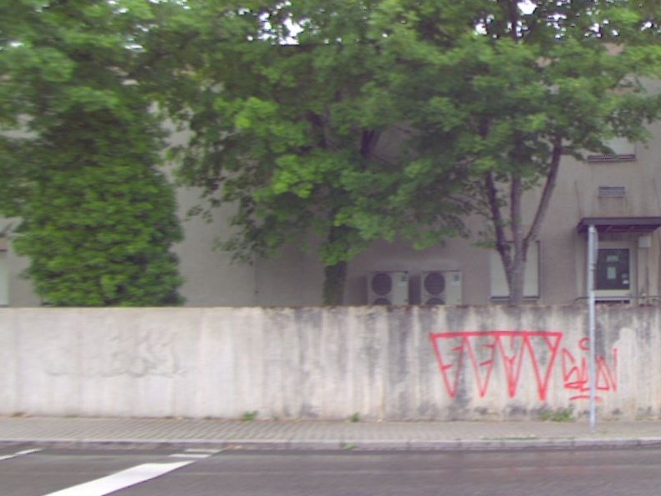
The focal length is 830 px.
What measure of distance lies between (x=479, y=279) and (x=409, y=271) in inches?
74.4

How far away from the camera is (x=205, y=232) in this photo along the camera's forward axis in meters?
23.7

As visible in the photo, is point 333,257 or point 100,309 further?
point 333,257

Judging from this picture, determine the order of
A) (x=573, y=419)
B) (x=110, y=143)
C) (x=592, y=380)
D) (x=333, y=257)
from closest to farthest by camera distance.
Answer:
(x=592, y=380)
(x=573, y=419)
(x=110, y=143)
(x=333, y=257)

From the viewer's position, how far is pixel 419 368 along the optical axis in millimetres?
13956

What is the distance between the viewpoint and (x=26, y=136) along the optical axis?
52.7 feet

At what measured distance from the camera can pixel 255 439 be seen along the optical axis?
11.9 meters

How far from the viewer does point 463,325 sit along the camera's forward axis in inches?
551

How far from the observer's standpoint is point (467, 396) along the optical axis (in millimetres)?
13904

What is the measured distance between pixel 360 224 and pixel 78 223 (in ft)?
16.0

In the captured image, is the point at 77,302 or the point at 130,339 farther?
the point at 77,302

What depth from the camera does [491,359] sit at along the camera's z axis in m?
14.0

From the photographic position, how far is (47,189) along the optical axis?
15.6 metres

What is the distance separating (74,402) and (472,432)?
6665mm

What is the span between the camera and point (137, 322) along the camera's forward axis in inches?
569

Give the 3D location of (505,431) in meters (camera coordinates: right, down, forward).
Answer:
(2.72, 2.74, 12.59)

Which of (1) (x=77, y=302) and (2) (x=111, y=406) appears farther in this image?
(1) (x=77, y=302)

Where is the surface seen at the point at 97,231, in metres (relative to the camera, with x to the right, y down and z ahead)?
(-4.03, -0.24, 15.65)

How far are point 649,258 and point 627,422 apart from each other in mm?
8705

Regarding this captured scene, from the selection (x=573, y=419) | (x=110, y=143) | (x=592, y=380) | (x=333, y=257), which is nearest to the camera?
(x=592, y=380)

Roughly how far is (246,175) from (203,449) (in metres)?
11.4

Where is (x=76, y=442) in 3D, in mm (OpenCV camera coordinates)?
(-3466, 2613, 12027)

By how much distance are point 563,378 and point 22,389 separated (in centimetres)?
910
